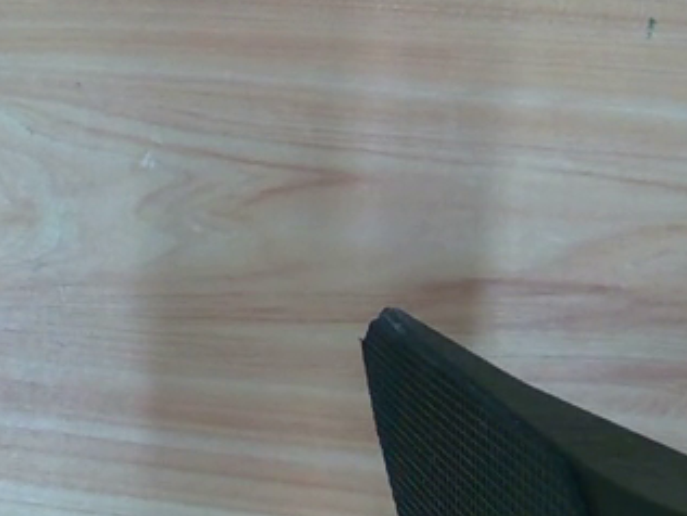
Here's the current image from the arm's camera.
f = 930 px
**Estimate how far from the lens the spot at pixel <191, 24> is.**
0.229m

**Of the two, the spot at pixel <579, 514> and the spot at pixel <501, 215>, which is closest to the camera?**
The spot at pixel <579, 514>

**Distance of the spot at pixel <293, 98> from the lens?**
0.229m

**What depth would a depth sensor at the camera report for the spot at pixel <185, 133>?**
0.229m

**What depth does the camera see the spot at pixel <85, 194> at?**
0.229m

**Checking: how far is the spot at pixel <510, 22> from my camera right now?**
0.230m

